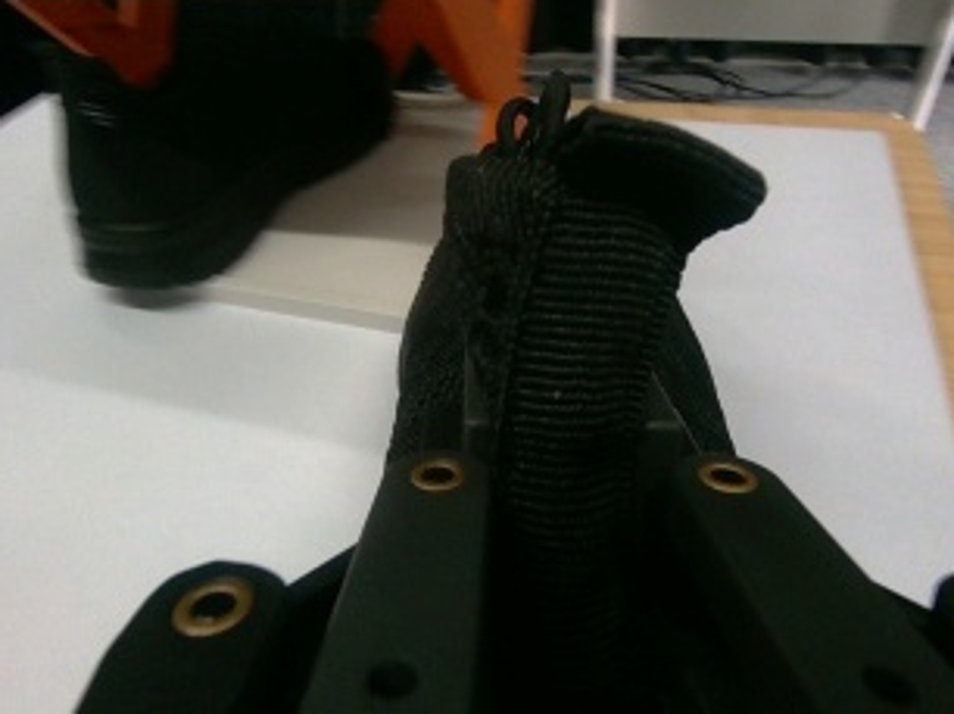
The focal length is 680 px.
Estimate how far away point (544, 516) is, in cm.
8.8
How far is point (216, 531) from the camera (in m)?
0.266
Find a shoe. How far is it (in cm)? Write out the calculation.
Position in the image: (194, 148)
Opposite edges: (209, 22), (249, 246)
Span in the image = √((249 - 209)² + (246 - 22)²) = 228 px
Actual span ≈ 13.0 cm
Distance from the camera = focal length × actual span / span in the image = 680 × 13.0 / 228 = 38.8 cm
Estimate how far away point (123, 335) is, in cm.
36.4
